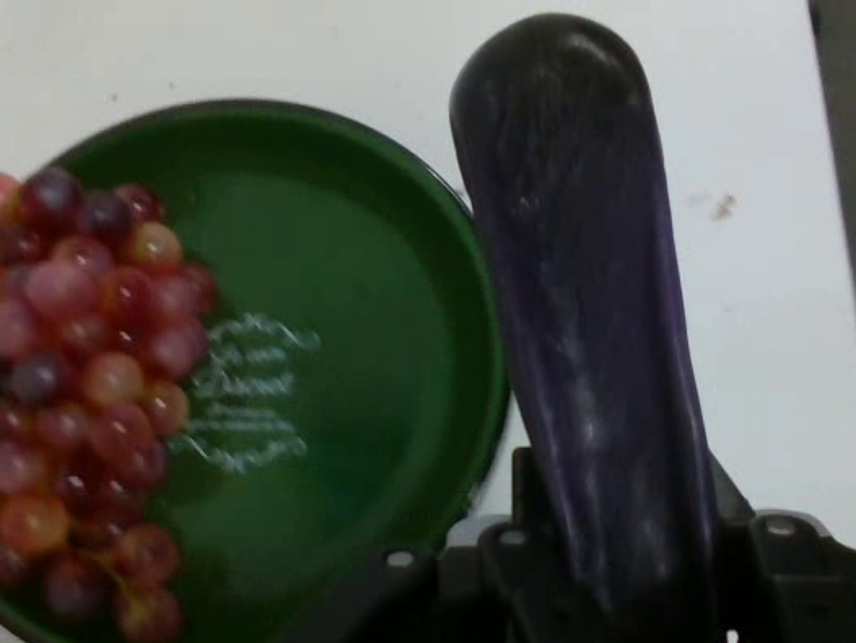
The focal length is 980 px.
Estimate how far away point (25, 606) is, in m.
0.34
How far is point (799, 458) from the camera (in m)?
0.35
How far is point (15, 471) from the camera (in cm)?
33.1
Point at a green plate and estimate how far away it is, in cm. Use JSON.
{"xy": [349, 394], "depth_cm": 37.1}
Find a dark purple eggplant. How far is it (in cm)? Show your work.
Location: (555, 129)
Edges: (508, 360), (685, 320)
Apparent size = √((685 − 508)² + (360 − 320)²) = 181 px
True size ≈ 3.1 cm
Depth = focal length × true size / apparent size = 980 × 3.1 / 181 = 16.8 cm
